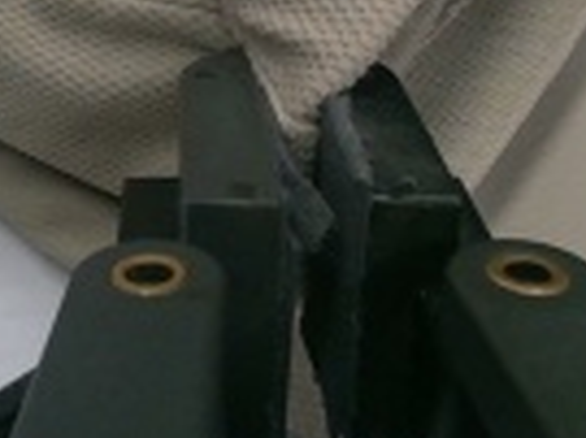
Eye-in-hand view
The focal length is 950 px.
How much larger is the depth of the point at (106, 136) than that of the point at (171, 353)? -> roughly 56 millimeters
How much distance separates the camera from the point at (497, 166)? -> roughly 156 millimeters
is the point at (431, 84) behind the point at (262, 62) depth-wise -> yep
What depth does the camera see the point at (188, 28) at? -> roughly 117 millimeters
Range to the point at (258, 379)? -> roughly 81 millimeters
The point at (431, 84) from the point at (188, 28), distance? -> roughly 51 millimeters
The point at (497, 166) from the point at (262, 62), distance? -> roughly 65 millimeters
